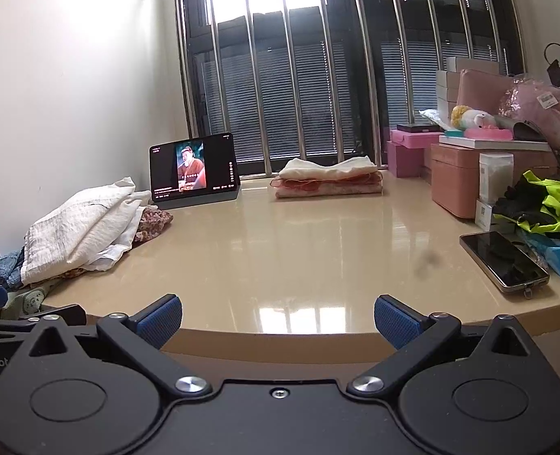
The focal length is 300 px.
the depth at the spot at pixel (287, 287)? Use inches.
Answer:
14.9in
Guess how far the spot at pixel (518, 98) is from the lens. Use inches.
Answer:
20.7in
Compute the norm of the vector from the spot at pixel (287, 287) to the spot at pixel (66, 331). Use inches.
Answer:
12.7in
